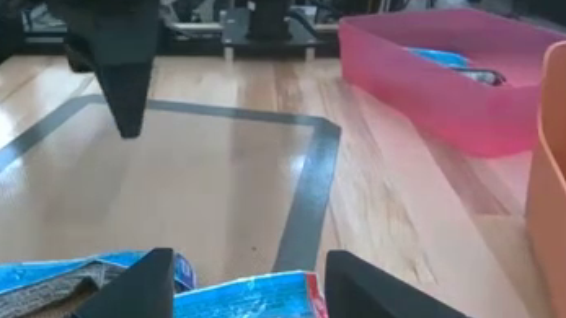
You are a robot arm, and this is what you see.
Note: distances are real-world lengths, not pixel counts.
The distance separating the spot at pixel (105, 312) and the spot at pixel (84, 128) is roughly 480 mm.
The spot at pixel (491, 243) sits 383 mm from the camera.
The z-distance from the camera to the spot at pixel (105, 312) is 71 mm.
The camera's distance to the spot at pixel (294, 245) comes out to 363 mm.
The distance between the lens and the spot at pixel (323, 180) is 450 mm.
